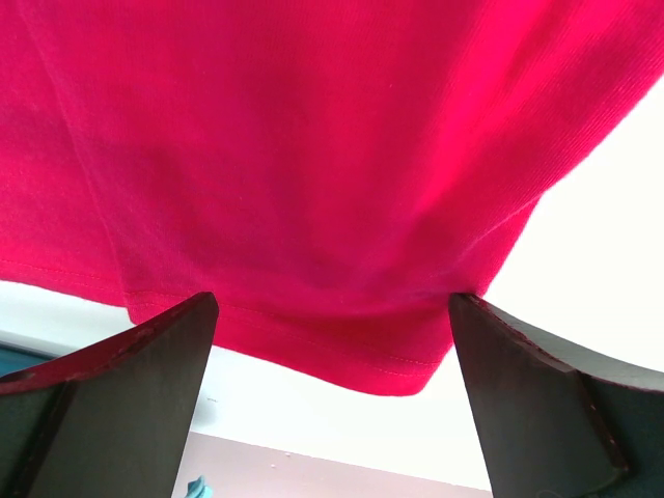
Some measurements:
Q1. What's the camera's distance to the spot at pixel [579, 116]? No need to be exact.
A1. Its depth is about 9 centimetres.

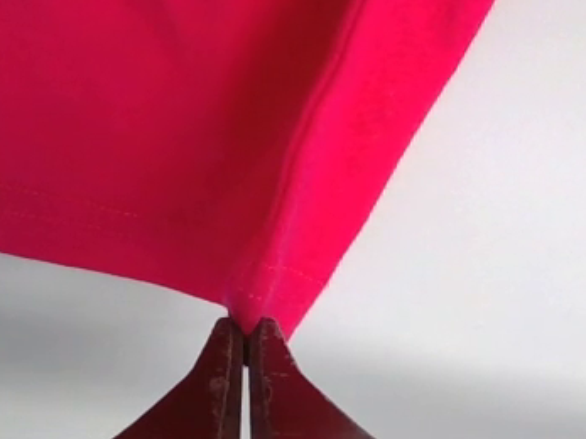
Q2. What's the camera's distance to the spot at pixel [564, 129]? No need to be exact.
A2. Its depth is about 19 centimetres.

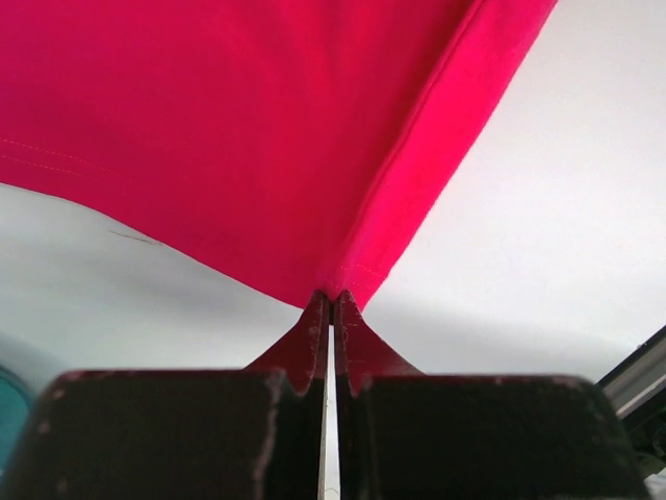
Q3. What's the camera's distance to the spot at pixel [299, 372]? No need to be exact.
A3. Its depth is about 8 centimetres.

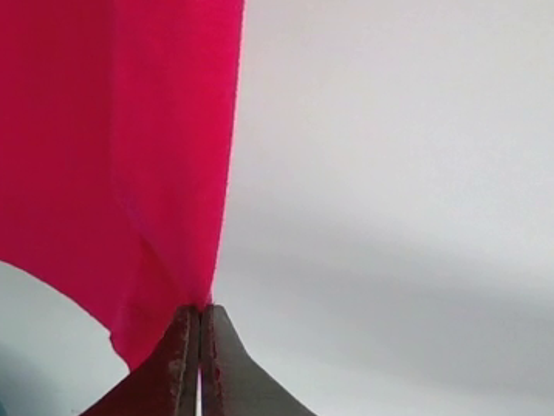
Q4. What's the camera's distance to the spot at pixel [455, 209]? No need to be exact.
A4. Its depth is about 28 centimetres.

